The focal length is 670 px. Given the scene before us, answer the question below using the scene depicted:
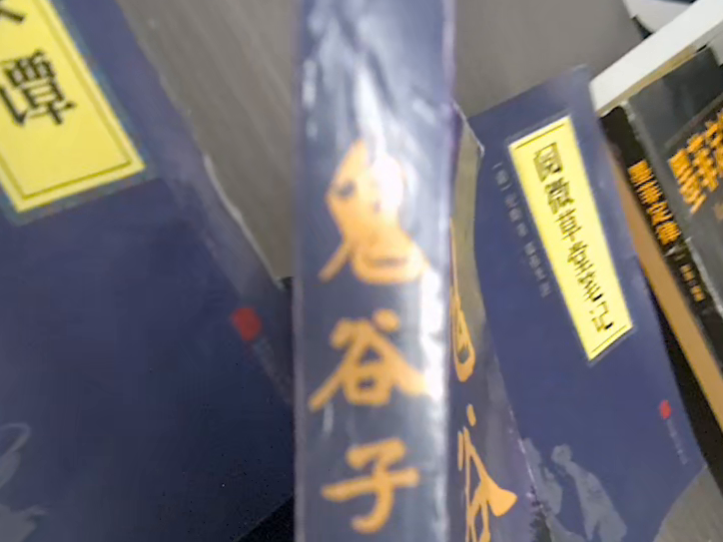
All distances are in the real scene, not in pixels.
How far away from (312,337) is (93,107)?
130mm

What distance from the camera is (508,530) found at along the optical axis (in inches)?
6.68

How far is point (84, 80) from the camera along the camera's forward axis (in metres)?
0.164

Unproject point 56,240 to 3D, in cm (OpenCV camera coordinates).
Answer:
(-6.4, -0.5, 14.6)

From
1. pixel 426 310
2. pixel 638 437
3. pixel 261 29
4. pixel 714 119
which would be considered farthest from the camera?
pixel 714 119

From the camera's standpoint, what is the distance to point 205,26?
9.07 inches

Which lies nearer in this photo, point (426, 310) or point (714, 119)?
point (426, 310)

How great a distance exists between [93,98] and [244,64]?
0.261ft

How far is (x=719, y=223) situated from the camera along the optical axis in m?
0.339

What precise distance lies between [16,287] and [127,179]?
0.035m

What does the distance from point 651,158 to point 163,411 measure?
0.250 meters

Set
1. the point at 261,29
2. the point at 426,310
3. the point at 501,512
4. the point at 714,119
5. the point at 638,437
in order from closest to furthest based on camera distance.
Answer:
the point at 426,310 < the point at 501,512 < the point at 261,29 < the point at 638,437 < the point at 714,119

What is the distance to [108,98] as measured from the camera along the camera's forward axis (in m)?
0.165

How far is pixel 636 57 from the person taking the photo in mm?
295

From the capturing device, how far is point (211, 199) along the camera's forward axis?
0.551 ft

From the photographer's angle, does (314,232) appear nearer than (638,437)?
Yes

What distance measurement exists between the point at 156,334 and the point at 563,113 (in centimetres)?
20.0

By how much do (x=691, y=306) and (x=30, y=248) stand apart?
28.3 centimetres

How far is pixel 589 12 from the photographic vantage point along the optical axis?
460 mm

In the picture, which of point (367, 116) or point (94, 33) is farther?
point (94, 33)

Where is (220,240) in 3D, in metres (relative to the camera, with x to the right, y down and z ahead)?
(-0.034, -0.006, 0.165)

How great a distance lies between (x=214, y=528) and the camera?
5.45 inches

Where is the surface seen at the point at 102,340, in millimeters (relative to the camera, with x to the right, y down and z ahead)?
(-54, 14, 142)
